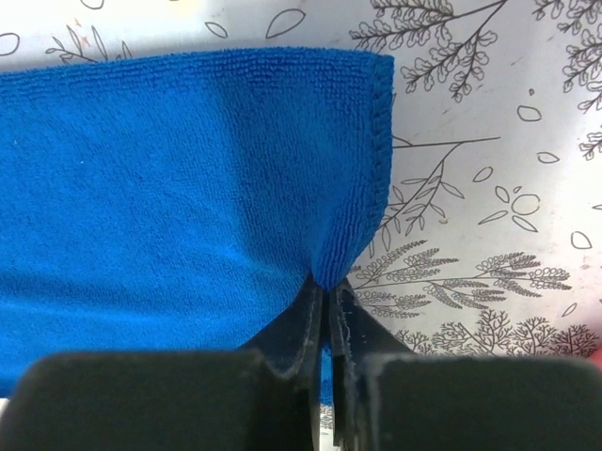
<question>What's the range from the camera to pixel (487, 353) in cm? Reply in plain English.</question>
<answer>About 16.0 centimeters.</answer>
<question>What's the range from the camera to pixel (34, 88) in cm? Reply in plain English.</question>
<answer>About 12.2 centimeters.</answer>
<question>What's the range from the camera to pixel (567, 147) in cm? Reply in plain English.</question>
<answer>About 10.9 centimeters.</answer>
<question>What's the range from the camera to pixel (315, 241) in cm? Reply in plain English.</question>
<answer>About 14.2 centimeters.</answer>
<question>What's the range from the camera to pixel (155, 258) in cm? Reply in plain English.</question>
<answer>About 15.6 centimeters.</answer>
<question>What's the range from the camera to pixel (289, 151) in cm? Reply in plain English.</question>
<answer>About 12.4 centimeters.</answer>
